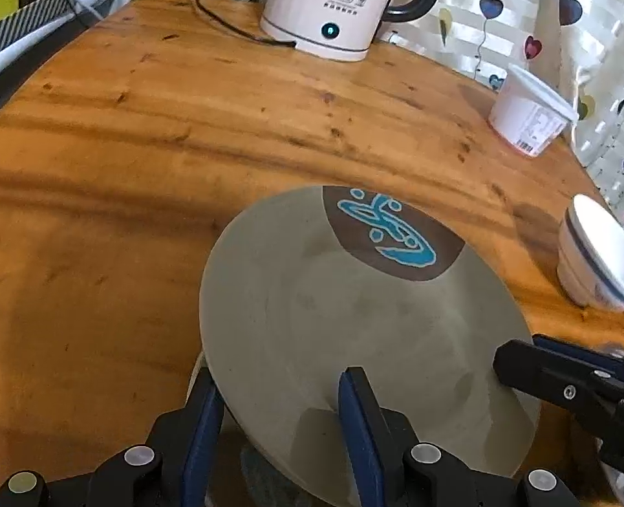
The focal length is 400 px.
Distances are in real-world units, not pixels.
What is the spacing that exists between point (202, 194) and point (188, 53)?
0.681ft

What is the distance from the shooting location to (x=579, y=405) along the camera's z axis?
0.363ft

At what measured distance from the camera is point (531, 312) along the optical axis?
0.27 m

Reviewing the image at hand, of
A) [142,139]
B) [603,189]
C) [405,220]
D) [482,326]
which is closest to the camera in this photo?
[482,326]

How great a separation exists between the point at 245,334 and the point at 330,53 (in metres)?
0.41

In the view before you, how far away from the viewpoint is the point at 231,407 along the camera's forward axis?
10.4 centimetres

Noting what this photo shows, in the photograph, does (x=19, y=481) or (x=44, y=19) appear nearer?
(x=19, y=481)

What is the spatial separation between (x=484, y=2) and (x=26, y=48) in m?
0.70

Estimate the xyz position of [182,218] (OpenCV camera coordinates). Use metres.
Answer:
(-0.073, -0.020, 0.216)

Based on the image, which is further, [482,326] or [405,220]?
[405,220]

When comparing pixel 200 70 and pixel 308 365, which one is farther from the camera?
pixel 200 70

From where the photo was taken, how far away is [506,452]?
0.433 feet

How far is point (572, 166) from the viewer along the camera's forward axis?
55.2cm

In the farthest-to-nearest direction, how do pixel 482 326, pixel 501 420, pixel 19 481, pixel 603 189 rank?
pixel 603 189 → pixel 482 326 → pixel 501 420 → pixel 19 481

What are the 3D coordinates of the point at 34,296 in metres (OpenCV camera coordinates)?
(-0.133, 0.019, 0.157)

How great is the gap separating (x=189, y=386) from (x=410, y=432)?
107 mm

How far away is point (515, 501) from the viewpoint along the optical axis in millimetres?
64

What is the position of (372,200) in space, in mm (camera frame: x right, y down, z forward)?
(30, -26, 195)

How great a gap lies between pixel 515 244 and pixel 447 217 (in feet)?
0.25

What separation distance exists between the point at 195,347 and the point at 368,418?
105 mm

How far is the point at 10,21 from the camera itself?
0.27 meters

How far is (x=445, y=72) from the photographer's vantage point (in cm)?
58.4

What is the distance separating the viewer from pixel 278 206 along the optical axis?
0.17 meters
